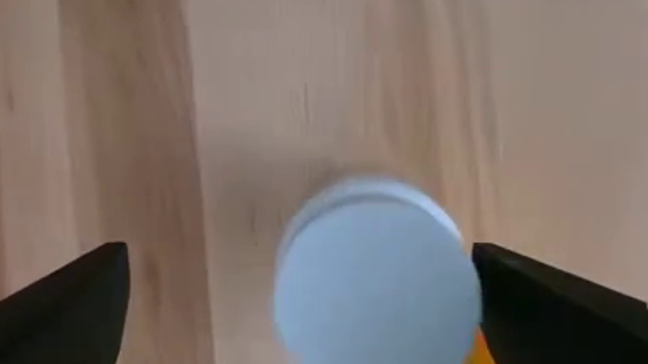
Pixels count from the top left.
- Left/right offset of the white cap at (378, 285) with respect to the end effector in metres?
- 0.010 metres right
